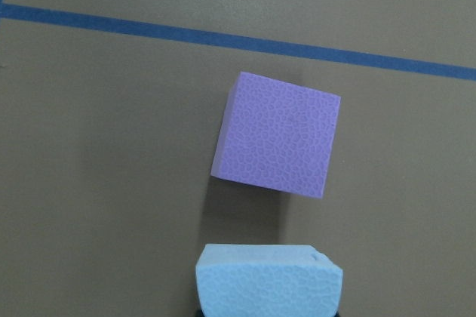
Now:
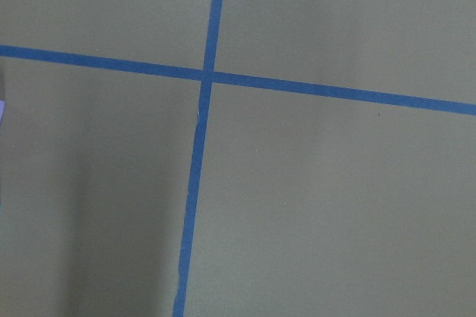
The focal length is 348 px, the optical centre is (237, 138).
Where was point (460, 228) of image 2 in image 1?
out of view
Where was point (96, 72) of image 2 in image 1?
[404, 75]
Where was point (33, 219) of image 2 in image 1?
[344, 253]
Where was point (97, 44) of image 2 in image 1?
[404, 44]
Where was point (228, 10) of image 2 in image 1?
out of view
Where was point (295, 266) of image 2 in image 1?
out of view
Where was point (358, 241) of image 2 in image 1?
out of view
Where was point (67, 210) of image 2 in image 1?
[381, 239]
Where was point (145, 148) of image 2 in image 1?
[459, 162]
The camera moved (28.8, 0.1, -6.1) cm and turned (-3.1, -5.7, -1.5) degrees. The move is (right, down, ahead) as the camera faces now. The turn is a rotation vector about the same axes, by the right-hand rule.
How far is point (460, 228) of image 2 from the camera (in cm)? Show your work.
Match in image 1: out of view, so can't triangulate
Depth ≈ 33.3 cm
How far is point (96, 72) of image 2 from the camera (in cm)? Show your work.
Match in image 1: (404, 75)
Lens distortion: small
Corrected for the turn = (404, 75) rotated by (3.1, 5.7, 1.5) degrees = (453, 56)
Shift in x = 453 − 96 = 357 px
Pixels from centre = 453 − 237 = 216 px
Depth = (focal length × move right − pixels from centre × move ahead) / shift = (348 × 28.8 − 216 × (-6.1)) / 357 = (10022.4 − (-1317.6)) / 357 = 11340 / 357 = 31.8 cm
